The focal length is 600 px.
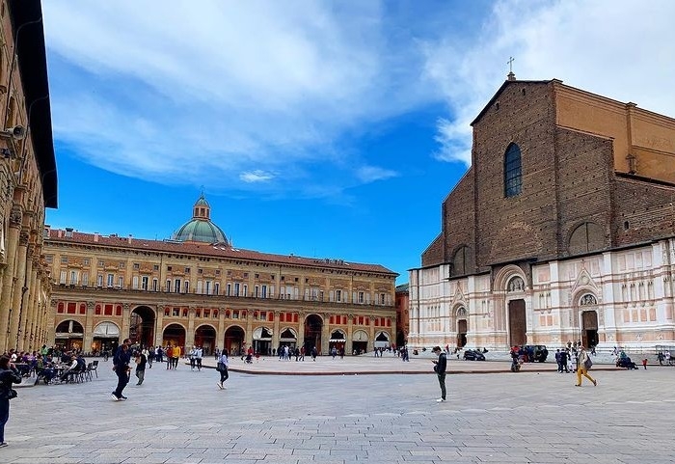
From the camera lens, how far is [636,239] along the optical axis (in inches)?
1612

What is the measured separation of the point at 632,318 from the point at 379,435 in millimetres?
36658

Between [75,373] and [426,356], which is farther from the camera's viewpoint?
[426,356]

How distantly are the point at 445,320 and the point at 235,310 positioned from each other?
84.3 ft

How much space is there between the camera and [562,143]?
157 feet

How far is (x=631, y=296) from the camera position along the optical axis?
41.0 meters

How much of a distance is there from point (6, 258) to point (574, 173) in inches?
1552

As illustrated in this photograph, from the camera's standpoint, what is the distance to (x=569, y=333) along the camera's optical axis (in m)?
44.9

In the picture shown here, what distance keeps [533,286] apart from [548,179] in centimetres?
867

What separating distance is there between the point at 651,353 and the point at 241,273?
151ft

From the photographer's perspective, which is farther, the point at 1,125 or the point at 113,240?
the point at 113,240

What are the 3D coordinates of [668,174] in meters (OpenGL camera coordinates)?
(28.67, 5.01, -52.31)

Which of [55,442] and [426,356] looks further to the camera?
[426,356]

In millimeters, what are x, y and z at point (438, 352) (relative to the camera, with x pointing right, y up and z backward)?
(2673, -3197, -16031)

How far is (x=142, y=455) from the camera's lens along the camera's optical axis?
788 cm

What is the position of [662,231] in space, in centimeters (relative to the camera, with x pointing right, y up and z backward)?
(2107, 6, -3912)

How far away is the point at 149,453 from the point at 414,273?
5565 centimetres

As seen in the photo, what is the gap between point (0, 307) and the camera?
68.7 feet

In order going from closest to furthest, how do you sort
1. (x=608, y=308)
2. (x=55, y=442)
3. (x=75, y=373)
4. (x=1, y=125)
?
(x=55, y=442), (x=1, y=125), (x=75, y=373), (x=608, y=308)

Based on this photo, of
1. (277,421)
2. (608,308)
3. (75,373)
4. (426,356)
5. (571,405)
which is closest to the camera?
(277,421)

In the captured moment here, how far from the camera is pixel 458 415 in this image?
12422 millimetres

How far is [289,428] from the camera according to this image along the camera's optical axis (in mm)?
10391

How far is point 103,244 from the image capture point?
64625 mm
